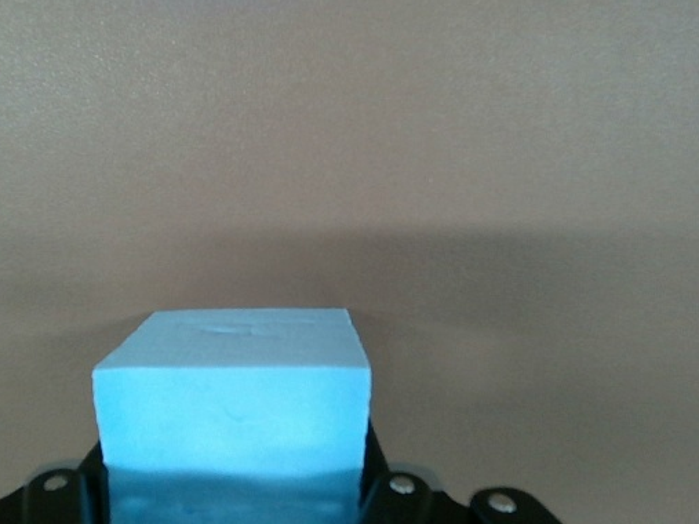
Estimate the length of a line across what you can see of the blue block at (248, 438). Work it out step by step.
Real span ≈ 5.8 cm
Edge pixels: (101, 438), (364, 438)
Span in pixels = 364 - 101 = 263 px
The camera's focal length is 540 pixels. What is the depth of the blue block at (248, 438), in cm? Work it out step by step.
Depth = focal length * real span / span in pixels = 540 * 5.8 / 263 = 11.9 cm
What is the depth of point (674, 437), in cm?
18.1
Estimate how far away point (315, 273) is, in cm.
17.0
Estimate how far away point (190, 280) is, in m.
0.169
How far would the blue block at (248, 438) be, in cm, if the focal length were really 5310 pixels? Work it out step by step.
Depth = focal length * real span / span in pixels = 5310 * 5.8 / 263 = 117.1 cm
